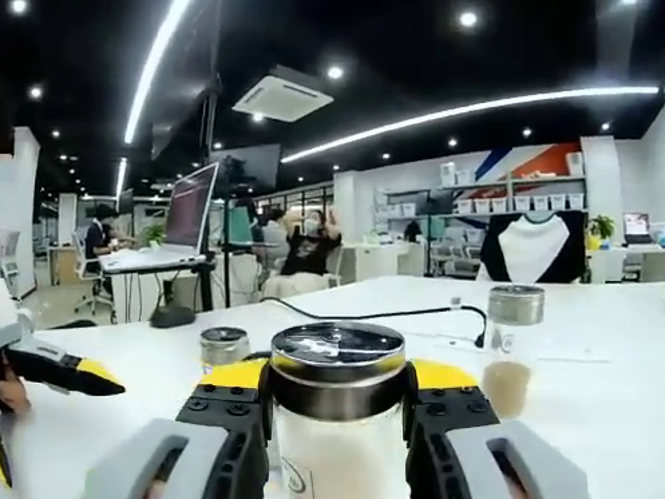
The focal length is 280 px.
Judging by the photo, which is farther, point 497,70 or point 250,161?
point 497,70

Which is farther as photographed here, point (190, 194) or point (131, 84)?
point (131, 84)

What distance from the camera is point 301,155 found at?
515.7cm

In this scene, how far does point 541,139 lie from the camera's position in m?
3.66

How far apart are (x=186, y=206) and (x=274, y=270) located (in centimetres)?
171.0

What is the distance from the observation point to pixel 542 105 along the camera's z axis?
9.864ft

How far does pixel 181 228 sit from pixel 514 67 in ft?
12.09

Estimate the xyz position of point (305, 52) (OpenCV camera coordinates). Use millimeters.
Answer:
(-297, -2074, 2458)

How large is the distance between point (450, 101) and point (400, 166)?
203.1cm

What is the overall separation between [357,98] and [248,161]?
2357 mm

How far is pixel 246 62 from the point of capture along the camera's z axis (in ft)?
8.24

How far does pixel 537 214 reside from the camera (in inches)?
34.85

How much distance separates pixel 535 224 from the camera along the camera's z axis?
875 millimetres

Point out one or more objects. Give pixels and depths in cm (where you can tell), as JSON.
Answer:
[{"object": "seasoning bottle", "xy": [339, 430], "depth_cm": 8.4}, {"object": "white bench", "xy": [636, 383]}]

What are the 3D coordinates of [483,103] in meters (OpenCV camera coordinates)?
(1.933, -1.848, 2.887)

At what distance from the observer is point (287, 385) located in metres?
0.09

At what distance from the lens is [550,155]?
11.643 feet

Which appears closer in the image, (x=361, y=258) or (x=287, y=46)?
(x=287, y=46)
